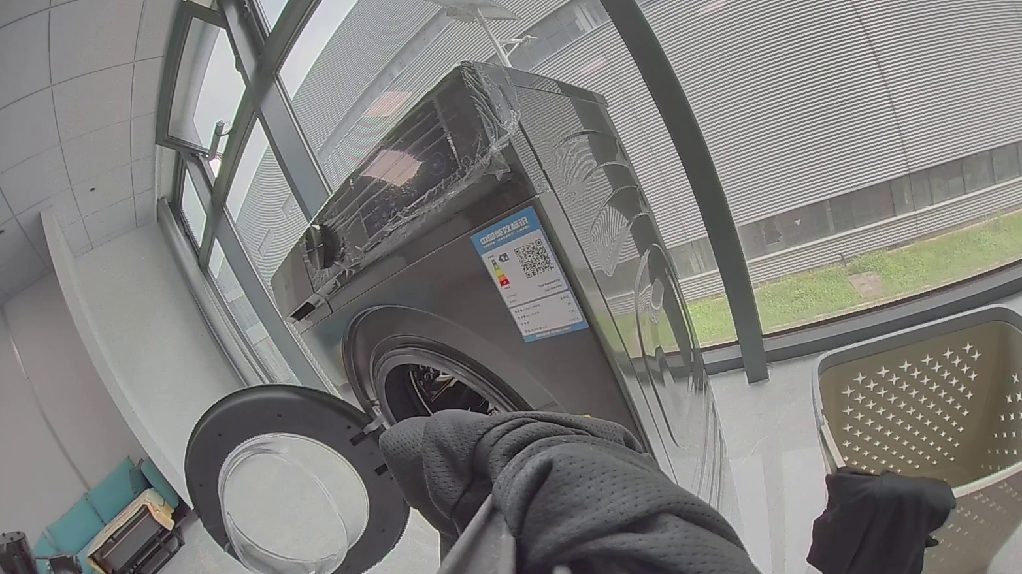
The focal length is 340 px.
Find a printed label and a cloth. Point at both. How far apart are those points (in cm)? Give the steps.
Printed label: at (516, 252), depth: about 27.3 cm
Cloth: at (577, 489), depth: about 7.2 cm
Difference across the image: about 9.1 cm
Depth difference = 27.3 - 7.2 = 20.1 cm
Total distance = sqrt(difference across the image^2 + depth difference^2) = sqrt(9.1^2 + 20.1^2) = 22.1 cm
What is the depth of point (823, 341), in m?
0.775
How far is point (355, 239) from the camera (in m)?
0.350
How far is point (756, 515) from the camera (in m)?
0.538
